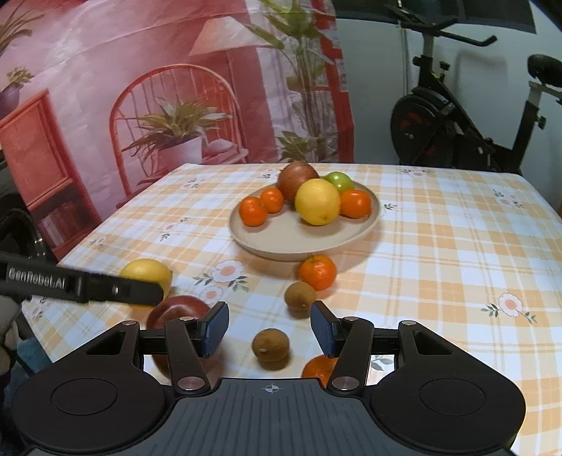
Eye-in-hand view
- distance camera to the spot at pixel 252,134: 83 cm
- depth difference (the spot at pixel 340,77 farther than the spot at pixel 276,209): 50 cm
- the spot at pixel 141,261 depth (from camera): 26 cm
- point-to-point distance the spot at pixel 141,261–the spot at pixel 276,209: 19 cm
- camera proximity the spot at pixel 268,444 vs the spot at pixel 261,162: The spot at pixel 268,444
